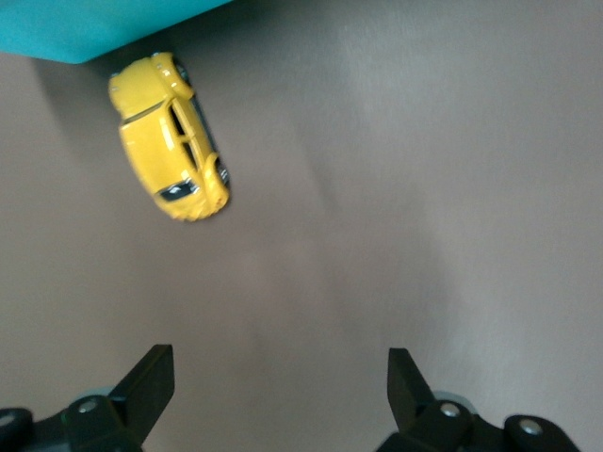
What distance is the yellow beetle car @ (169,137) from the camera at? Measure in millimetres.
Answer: about 215 millimetres
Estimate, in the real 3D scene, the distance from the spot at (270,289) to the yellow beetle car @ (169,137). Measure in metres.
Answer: about 0.120 metres
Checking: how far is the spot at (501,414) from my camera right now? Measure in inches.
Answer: about 9.9 inches
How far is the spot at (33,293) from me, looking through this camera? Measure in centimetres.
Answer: about 29.5 centimetres
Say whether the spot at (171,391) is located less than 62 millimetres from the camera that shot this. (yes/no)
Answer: no
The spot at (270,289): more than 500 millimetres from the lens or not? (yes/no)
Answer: no
